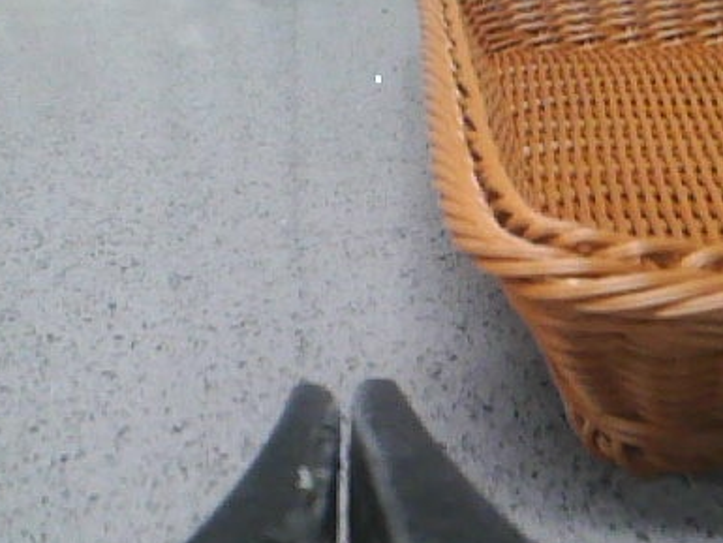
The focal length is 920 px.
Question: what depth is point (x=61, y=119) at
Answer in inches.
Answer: Maybe 16.5in.

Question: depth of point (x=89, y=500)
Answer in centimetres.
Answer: I'd say 20.9cm.

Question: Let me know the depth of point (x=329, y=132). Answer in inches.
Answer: Approximately 15.6in.

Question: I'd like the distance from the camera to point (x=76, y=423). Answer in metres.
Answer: That's 0.232m.

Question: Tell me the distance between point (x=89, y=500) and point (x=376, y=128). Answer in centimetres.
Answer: Around 23.1cm.

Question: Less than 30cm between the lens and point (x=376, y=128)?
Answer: No

